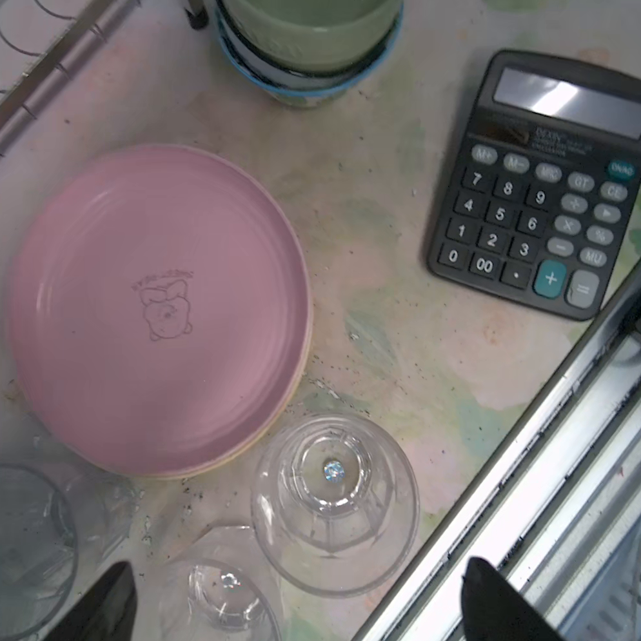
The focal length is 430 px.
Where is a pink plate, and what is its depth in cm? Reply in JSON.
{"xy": [158, 301], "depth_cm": 30.4}
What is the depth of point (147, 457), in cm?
28.7
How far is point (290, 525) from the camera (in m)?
0.30
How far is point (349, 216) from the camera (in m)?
0.32
